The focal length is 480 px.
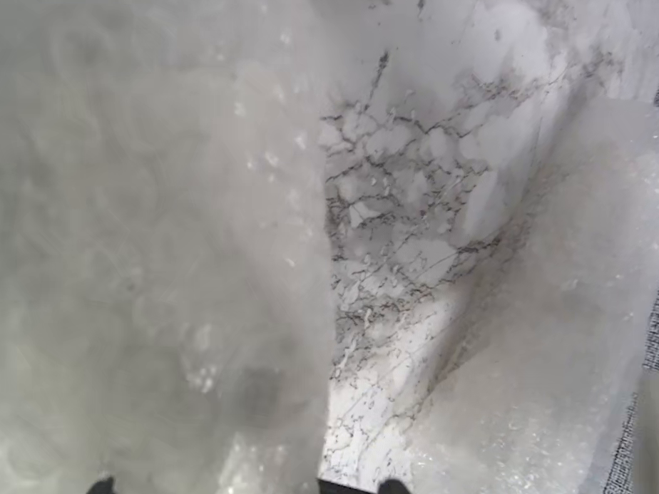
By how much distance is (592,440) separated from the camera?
1.033ft

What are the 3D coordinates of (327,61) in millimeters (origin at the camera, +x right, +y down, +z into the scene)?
(-2, -64, 178)

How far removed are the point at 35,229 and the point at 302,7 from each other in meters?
0.109

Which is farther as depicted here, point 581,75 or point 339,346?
point 581,75

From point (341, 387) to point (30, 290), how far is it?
0.566 feet

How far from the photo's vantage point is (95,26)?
107mm

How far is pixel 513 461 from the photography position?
29.8 centimetres

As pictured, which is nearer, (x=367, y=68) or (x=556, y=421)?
(x=367, y=68)

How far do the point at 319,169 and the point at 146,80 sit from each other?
83 millimetres

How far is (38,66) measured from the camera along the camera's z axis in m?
0.099

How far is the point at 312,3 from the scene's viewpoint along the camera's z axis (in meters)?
0.164

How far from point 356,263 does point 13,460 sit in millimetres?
157

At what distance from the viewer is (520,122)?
0.343 metres

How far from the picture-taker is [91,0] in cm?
10.4

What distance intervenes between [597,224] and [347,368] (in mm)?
203

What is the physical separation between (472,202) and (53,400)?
26.2 centimetres

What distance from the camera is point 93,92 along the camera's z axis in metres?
0.110

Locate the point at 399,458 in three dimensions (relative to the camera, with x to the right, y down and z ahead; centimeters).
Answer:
(4.2, 13.1, 33.7)

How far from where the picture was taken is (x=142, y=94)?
121 mm

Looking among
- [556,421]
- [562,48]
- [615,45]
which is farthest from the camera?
[615,45]

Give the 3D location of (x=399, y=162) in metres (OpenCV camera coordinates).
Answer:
(0.030, -0.038, 0.237)

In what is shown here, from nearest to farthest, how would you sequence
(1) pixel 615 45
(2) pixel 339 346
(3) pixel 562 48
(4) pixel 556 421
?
1. (2) pixel 339 346
2. (4) pixel 556 421
3. (3) pixel 562 48
4. (1) pixel 615 45

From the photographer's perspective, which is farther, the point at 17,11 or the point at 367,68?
the point at 367,68
